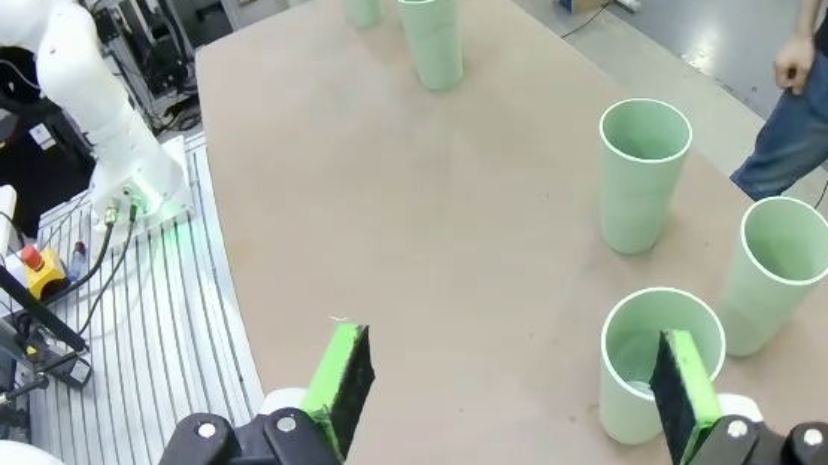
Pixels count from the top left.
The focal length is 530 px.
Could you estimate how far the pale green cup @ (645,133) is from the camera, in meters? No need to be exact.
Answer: 0.53m
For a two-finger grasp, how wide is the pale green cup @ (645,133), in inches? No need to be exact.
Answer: 3in
